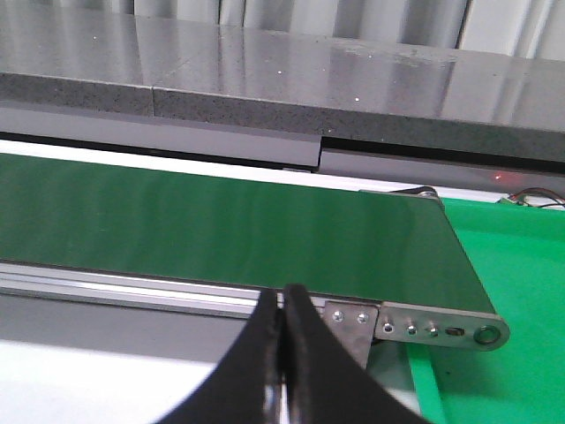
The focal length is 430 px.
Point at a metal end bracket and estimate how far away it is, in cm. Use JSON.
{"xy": [424, 328], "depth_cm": 27.3}
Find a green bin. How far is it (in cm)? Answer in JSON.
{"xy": [503, 266], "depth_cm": 44.0}
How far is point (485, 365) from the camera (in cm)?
32.5
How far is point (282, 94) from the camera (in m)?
0.57
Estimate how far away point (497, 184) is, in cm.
59.8
